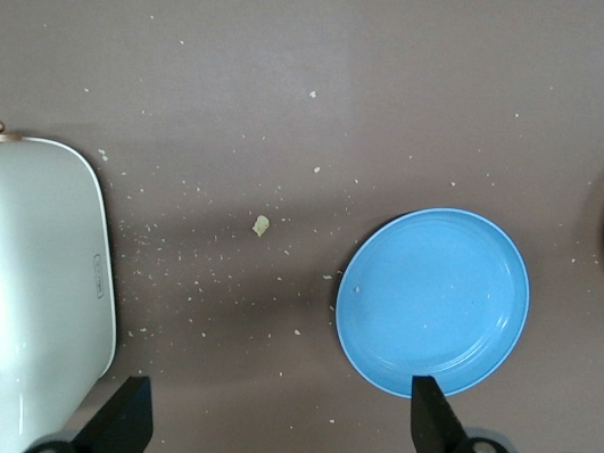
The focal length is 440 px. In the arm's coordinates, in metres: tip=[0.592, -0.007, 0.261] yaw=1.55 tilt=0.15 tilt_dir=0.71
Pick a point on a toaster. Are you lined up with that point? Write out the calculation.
Toaster: at (24, 282)
Where the gripper would land: (273, 229)
Offset right in the image ≈ -0.151 m
Offset up in the image ≈ 0.006 m (measured parallel to the ground, though from here the point appears below the landing spot)
Image right, in the arm's axes = (cos(yaw), sin(yaw)) = (cos(1.55), sin(1.55)) = (0.021, 1.000)
Image up, in the arm's axes = (-sin(yaw), cos(yaw)) = (-1.000, 0.021)
Move = offset right × image right + offset up × image up = -0.151 × (0.021, 1.000) + 0.006 × (-1.000, 0.021) = (-0.009, -0.151) m
New position = tip + move = (0.592, -0.007) + (-0.009, -0.151) = (0.583, -0.158) m
Distance to move = √((-0.009)² + (-0.151)²) = 0.151 m
Lined up (within 0.02 m)? 0.151 ≥ 0.02, so no
